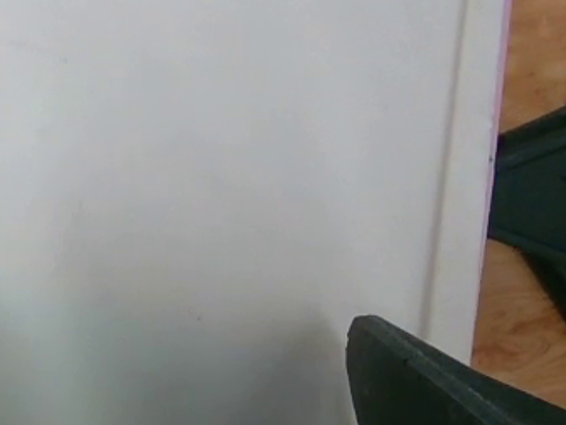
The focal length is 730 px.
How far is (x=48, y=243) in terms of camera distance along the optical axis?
15.3 cm

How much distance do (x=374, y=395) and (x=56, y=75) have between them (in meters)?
0.102

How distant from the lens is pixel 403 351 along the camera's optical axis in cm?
12.5

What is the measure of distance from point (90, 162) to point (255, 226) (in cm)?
4.0

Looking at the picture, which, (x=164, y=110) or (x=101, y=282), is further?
(x=164, y=110)

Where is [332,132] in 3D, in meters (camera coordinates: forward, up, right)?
(0.183, 0.019, 0.011)

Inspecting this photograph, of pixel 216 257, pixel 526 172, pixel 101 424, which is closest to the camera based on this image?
pixel 101 424

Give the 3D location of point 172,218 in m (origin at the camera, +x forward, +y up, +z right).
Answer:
(0.163, -0.001, -0.025)

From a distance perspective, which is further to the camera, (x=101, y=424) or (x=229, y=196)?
(x=229, y=196)

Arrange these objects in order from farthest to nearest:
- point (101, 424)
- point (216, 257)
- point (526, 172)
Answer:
point (526, 172) > point (216, 257) > point (101, 424)

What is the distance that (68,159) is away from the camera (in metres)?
0.162

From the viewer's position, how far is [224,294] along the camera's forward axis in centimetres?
15.9

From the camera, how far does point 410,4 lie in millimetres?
206

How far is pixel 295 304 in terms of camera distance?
162 millimetres

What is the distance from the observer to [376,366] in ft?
0.446

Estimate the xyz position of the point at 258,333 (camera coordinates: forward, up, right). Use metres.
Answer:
(0.157, -0.026, -0.006)

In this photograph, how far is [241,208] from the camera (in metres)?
0.169

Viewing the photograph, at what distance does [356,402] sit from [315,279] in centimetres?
3.1

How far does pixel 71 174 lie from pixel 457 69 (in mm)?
104

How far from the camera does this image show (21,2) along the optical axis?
174 mm

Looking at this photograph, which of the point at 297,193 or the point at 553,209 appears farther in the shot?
the point at 553,209

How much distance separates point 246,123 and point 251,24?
3.0 cm
